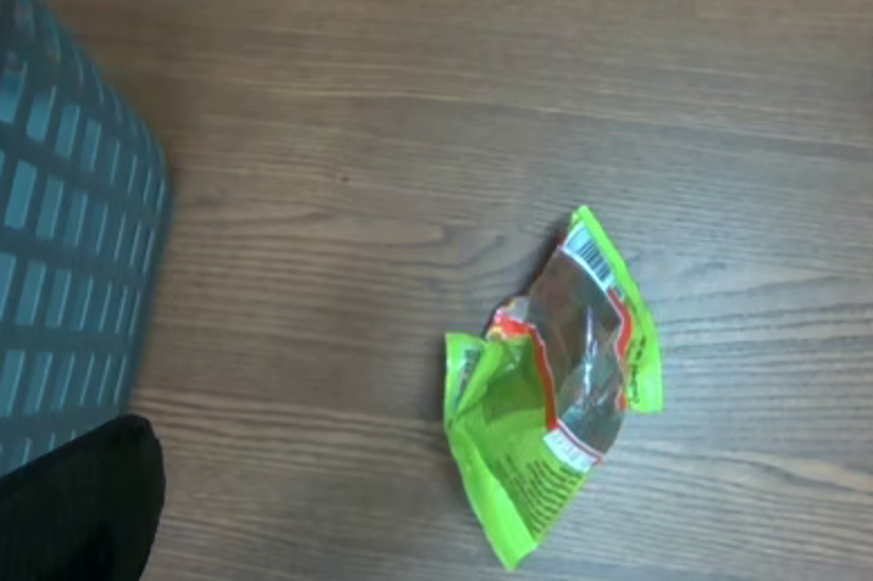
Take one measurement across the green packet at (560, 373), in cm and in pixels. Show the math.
Actual span ≈ 14.8 cm
Opposite edges: (460, 471), (641, 296)
Span in the image = √((641 - 460)² + (471 - 296)²) = 252 px
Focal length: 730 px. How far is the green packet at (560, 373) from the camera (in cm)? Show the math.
Distance from the camera = focal length · actual span / span in the image = 730 · 14.8 / 252 = 42.9 cm
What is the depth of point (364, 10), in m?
0.518
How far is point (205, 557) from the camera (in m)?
0.427
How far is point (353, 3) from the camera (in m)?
0.519
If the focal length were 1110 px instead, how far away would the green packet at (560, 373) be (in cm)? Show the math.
Distance from the camera = focal length · actual span / span in the image = 1110 · 14.8 / 252 = 65.2 cm
